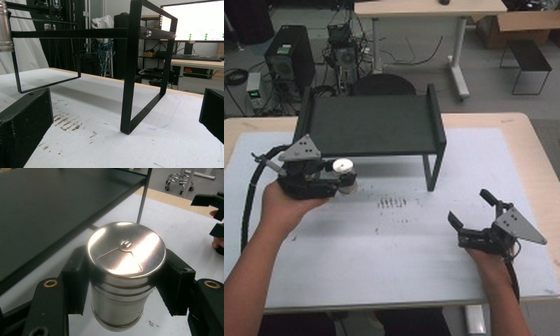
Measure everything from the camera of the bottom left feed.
Query: Pixel <198, 218> vs pixel <167, 311>: how much deeper into the scene is the first in inches?
Result: 7.8
Query: How far from the camera would you say the steel canister at <124, 273> is in inches?
Result: 2.4
Query: In this picture, how far from the camera is pixel <70, 321> in inches?
Result: 9.1
Query: Which is further off, pixel <116, 319> or pixel <22, 209>?
Result: pixel <22, 209>
